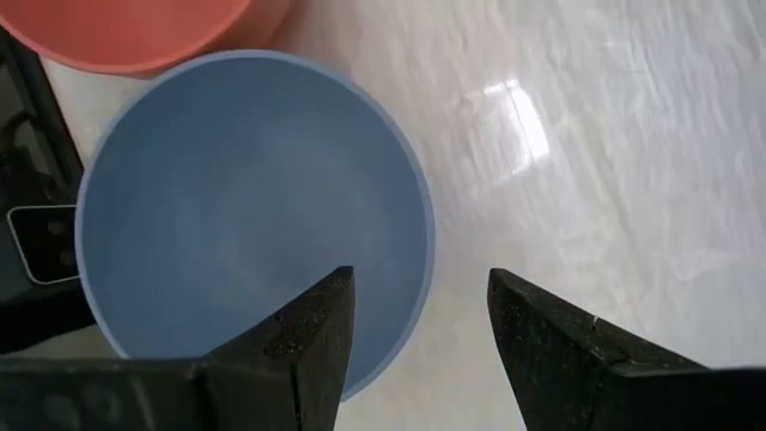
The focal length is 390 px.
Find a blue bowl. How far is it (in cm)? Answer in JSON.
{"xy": [239, 205], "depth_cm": 20.9}
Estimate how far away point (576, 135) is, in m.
0.20
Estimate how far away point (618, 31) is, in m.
0.20
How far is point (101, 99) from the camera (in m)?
0.23
